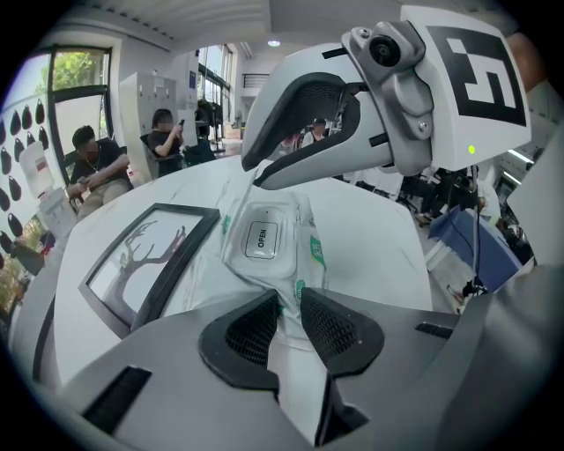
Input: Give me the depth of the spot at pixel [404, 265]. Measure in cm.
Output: 15.9 cm.
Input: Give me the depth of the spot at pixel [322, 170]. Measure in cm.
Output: 10.2 cm.
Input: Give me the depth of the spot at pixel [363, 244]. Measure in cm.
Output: 18.8 cm.
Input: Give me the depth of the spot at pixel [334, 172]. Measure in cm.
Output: 10.3 cm.
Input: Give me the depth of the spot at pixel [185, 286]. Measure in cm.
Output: 11.0 cm.
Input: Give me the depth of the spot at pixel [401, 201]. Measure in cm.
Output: 202.2 cm.
